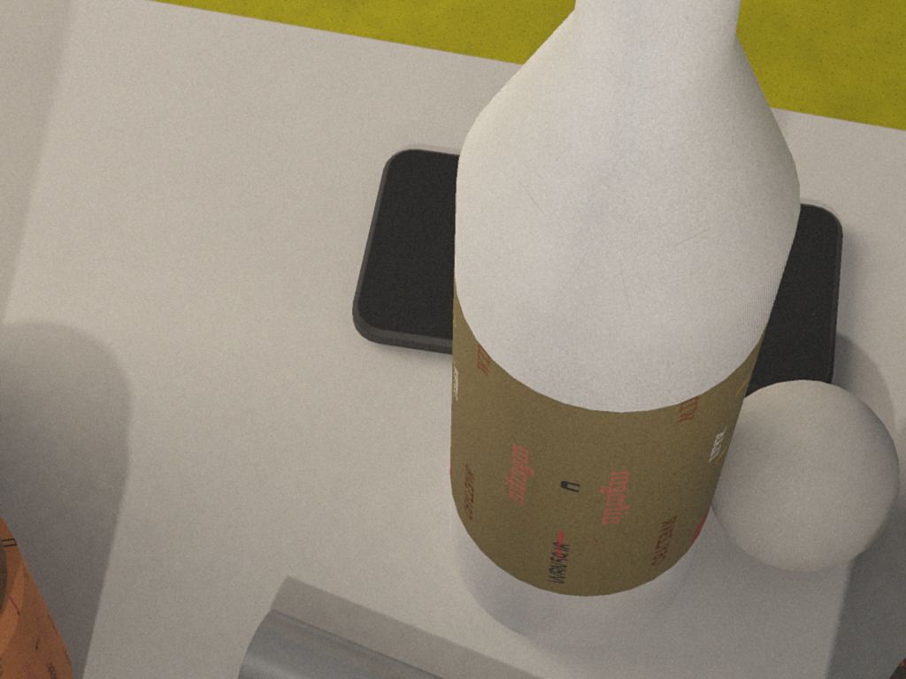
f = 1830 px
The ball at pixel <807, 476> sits 515 mm from the camera.
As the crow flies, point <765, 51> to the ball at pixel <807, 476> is 1115 mm.
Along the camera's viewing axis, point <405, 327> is 591 mm out.
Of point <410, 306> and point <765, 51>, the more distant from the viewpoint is point <765, 51>.
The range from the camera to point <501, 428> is 446 mm.
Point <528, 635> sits 545 mm from the camera.
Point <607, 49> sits 345 mm from the camera.
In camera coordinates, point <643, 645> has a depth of 546 mm.
